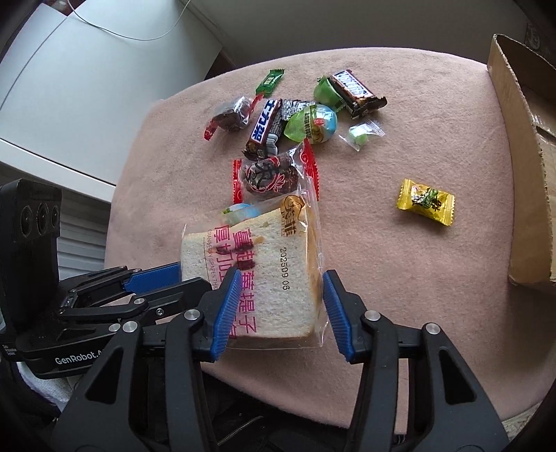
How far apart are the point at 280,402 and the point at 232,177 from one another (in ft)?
0.767

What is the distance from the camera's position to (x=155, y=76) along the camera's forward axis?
1.351 ft

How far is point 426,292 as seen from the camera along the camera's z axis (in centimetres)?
12.3

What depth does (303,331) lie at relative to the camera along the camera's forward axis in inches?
4.17

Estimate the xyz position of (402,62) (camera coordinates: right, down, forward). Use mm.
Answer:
(141, -181, 165)

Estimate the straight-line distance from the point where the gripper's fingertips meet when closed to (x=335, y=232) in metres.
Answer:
0.063

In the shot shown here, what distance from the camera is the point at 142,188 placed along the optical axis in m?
0.309

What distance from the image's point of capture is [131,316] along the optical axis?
0.274ft

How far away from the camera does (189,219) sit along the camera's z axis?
237mm

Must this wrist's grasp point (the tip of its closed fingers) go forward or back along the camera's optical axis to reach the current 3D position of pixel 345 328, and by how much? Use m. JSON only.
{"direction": "back", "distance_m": 0.056}

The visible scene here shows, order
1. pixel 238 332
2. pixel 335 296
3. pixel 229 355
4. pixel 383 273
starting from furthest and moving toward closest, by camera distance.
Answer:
pixel 229 355
pixel 383 273
pixel 238 332
pixel 335 296

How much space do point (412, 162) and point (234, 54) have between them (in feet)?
2.664

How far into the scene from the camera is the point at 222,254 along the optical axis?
137mm

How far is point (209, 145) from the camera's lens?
254 mm

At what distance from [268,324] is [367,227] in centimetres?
10.2

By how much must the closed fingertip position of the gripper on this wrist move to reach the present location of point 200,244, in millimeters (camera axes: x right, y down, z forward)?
(-58, -18, 18)

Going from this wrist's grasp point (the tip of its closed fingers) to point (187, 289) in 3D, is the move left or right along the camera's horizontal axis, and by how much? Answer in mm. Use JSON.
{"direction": "left", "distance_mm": 59}

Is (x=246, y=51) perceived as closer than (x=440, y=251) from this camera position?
No

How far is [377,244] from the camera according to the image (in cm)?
14.9

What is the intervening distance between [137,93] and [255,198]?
489 mm

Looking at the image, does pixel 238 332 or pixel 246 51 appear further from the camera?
pixel 246 51

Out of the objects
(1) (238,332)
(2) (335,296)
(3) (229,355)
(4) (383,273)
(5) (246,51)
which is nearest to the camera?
(2) (335,296)

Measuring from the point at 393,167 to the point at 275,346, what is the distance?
0.160 m

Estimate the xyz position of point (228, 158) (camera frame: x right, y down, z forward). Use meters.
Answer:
(-0.058, -0.070, 0.234)

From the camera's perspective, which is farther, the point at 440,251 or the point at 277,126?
the point at 277,126

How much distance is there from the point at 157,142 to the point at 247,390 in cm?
39.6

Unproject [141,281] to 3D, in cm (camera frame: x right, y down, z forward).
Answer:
(-10.9, 4.9, 13.8)
